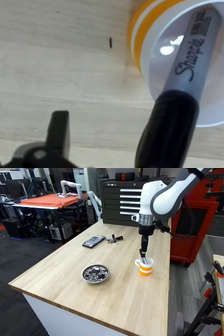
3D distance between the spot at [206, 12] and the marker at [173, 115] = 9.6 cm
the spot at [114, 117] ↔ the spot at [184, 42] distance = 9.9 cm
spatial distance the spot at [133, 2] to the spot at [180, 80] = 9.2 cm
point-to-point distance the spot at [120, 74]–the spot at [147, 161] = 12.7 cm
